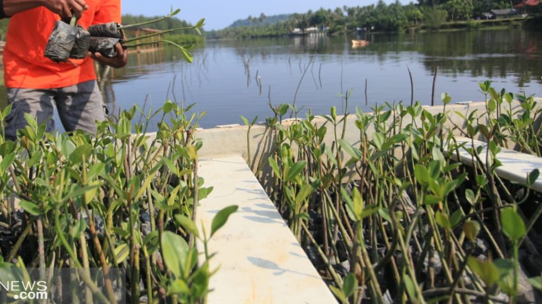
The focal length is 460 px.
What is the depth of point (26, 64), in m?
1.88
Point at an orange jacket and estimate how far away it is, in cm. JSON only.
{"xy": [42, 20], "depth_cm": 185.1}
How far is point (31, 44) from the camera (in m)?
1.86
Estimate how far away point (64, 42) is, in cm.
157.4
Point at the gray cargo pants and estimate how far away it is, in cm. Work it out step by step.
Location: (66, 102)
Edges: (10, 112), (103, 105)
Span in pixels = √((103 - 10)² + (112 - 105)²) = 93 px
Physical span ≈ 40.4 cm
Distance = focal length × physical span / span in pixels = 460 × 40.4 / 93 = 199.8 cm
